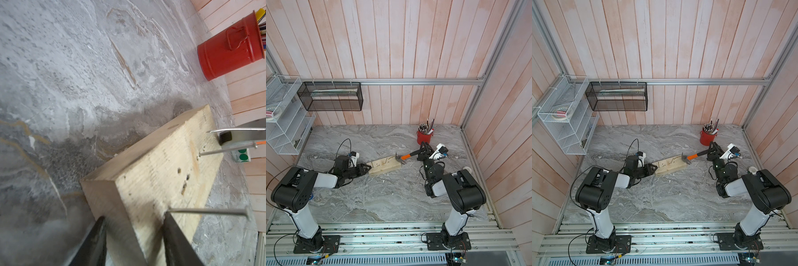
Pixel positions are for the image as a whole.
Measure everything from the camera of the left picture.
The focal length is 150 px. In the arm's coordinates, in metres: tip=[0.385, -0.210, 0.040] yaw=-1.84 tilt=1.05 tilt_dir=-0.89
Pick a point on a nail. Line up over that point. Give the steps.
Nail: at (238, 130)
Where the gripper would land: (134, 220)
Offset right in the image ≈ 0.172 m
Offset up in the image ≈ 0.090 m
Image right, in the arm's axes = (cos(yaw), sin(yaw)) = (cos(-1.84), sin(-1.84)) = (-0.266, -0.964)
Image up, in the arm's axes = (-sin(yaw), cos(yaw)) = (0.964, -0.266)
Move = offset right × image right + offset up × image up = 0.172 × (-0.266, -0.964) + 0.090 × (0.964, -0.266) = (0.041, -0.190) m
Target = tip + move = (0.385, -0.210) + (0.041, -0.190) = (0.426, -0.400) m
Distance to move = √(0.041² + (-0.190)²) = 0.194 m
Lined up to begin with (within 0.02 m)? 0.194 ≥ 0.02, so no
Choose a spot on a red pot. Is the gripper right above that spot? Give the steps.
Red pot: at (229, 47)
Where the gripper would land: (134, 220)
Offset right in the image ≈ 0.241 m
Offset up in the image ≈ 0.280 m
Image right, in the arm's axes = (cos(yaw), sin(yaw)) = (cos(-1.84), sin(-1.84)) = (-0.266, -0.964)
Image up, in the arm's axes = (-sin(yaw), cos(yaw)) = (0.964, -0.266)
Move = offset right × image right + offset up × image up = 0.241 × (-0.266, -0.964) + 0.280 × (0.964, -0.266) = (0.206, -0.307) m
Target = tip + move = (0.385, -0.210) + (0.206, -0.307) = (0.591, -0.517) m
Distance to move = √(0.206² + (-0.307)²) = 0.370 m
Lined up (within 0.02 m)? 0.370 ≥ 0.02, so no
